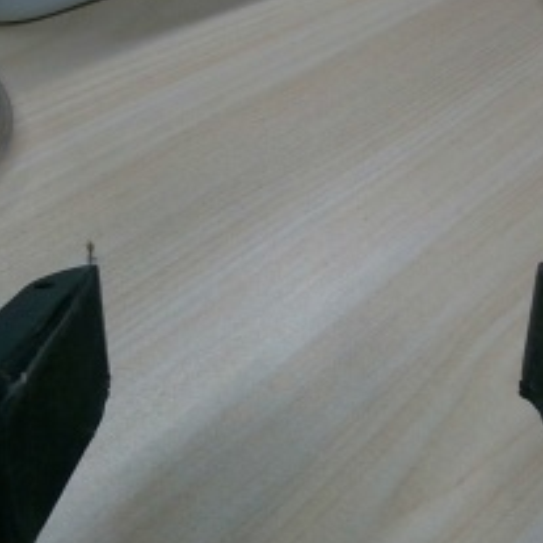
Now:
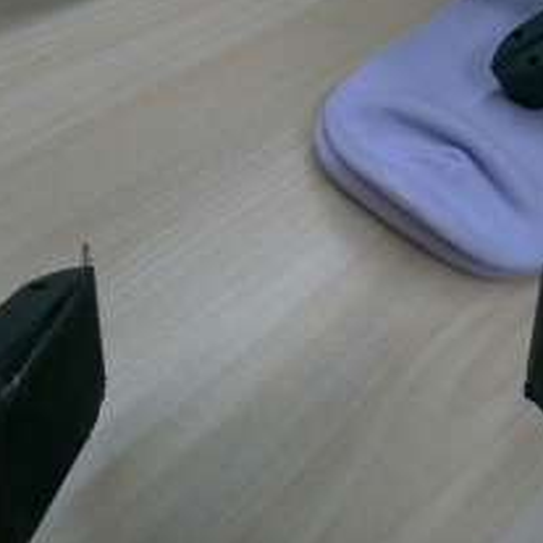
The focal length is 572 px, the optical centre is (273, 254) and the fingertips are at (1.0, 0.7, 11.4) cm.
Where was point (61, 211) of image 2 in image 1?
[170, 204]
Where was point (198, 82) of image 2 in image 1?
[283, 98]
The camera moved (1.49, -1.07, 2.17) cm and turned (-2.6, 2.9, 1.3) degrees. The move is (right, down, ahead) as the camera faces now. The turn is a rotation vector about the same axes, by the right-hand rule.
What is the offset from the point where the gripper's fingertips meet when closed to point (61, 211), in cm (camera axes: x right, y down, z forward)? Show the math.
Match in image 1: (170, 204)
Lens distortion: small
With the camera's turn undone = (170, 204) rotated by (2.6, -2.9, -1.3) degrees = (138, 180)
Parallax in x = 138 - 61 = 77 px
Pixels from centre = 138 - 273 = -135 px
Depth = (focal length * move right - pixels from centre * move ahead) / parallax = (572 * 1.49 - (-135) * 2.17) / 77 = (852.28 - (-292.95)) / 77 = 1145.23 / 77 = 14.9 cm
Right of the camera = (x - centre x) * depth / focal length = (61 - 273) * 14.9 / 572 = -5.5 cm
Down from the camera = (y - centre y) * depth / focal length = (211 - 254) * 14.9 / 572 = -1.1 cm
Offset = (right, down, depth) - fingertips = (-5.5, -1.1, 14.9) - (1.0, 0.7, 11.4) = (-6.5, -1.8, 3.5) cm
Between the fingers? no
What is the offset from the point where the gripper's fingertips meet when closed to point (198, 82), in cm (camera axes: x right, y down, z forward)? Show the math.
Match in image 1: (283, 98)
Lens distortion: small
With the camera's turn undone = (283, 98) rotated by (2.6, -2.9, -1.3) degrees = (250, 70)
Parallax in x = 250 - 198 = 52 px
Pixels from centre = 250 - 273 = -23 px
Depth = (focal length * move right - pixels from centre * move ahead) / parallax = (572 * 1.49 - (-23) * 2.17) / 52 = (852.28 - (-49.91)) / 52 = 902.19 / 52 = 17.3 cm
Right of the camera = (x - centre x) * depth / focal length = (198 - 273) * 17.3 / 572 = -2.3 cm
Down from the camera = (y - centre y) * depth / focal length = (82 - 254) * 17.3 / 572 = -5.2 cm
Offset = (right, down, depth) - fingertips = (-2.3, -5.2, 17.3) - (1.0, 0.7, 11.4) = (-3.3, -5.9, 5.9) cm
Between the fingers? no
